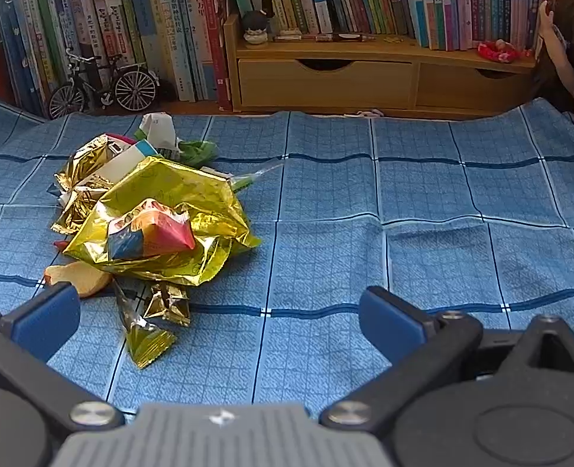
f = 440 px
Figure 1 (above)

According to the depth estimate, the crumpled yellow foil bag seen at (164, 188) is 38.7 cm from the camera.
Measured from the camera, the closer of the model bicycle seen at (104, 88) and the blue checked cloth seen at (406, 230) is the blue checked cloth.
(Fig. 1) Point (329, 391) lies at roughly 31.0 cm from the camera.
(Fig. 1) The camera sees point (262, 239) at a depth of 41.5 cm.
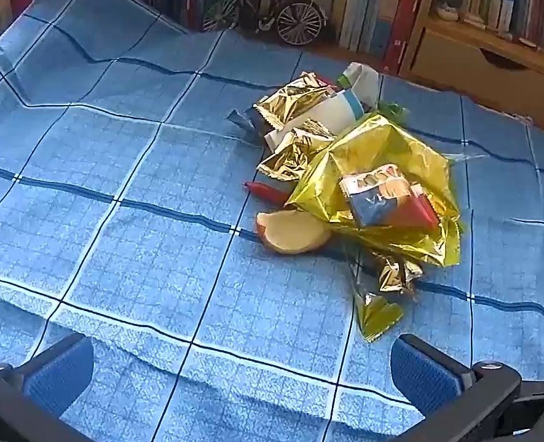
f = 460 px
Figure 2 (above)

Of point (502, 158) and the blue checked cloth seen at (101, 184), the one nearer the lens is the blue checked cloth seen at (101, 184).
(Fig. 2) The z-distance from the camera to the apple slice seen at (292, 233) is 38.3 cm.
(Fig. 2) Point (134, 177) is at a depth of 41.3 cm.
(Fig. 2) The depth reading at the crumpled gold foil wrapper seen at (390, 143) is 39.6 cm.
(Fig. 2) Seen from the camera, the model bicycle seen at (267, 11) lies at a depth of 58.7 cm.
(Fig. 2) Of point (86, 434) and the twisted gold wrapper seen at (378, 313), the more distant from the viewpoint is the twisted gold wrapper seen at (378, 313).
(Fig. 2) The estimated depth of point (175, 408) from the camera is 29.2 cm.
